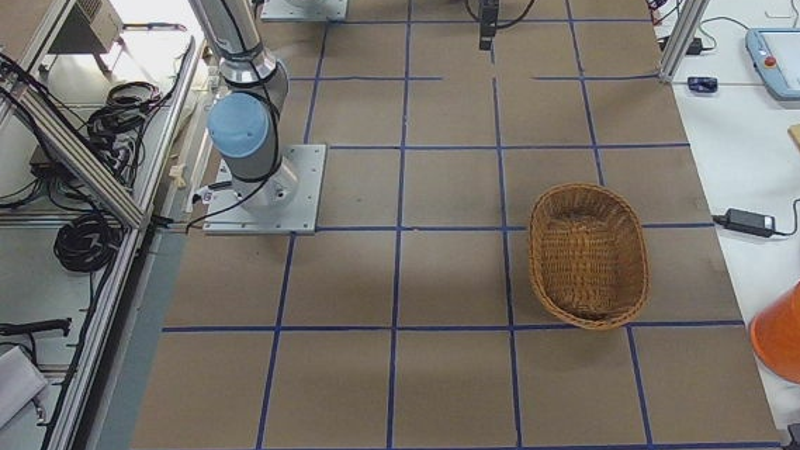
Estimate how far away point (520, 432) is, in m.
0.96
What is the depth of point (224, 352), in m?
1.04
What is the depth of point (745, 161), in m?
1.37
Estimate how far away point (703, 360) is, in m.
1.02
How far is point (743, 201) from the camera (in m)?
1.31
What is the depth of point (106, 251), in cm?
187.7
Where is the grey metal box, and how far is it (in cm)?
(94, 26), 219.5 cm
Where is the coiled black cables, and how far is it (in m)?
(87, 243), 1.989 m
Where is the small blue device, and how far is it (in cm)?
(699, 83), 149.4 cm
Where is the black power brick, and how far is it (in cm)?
(733, 218), 126.6 cm
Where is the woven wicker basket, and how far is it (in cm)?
(588, 242), 114.1 cm
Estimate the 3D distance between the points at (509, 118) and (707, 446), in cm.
87.3
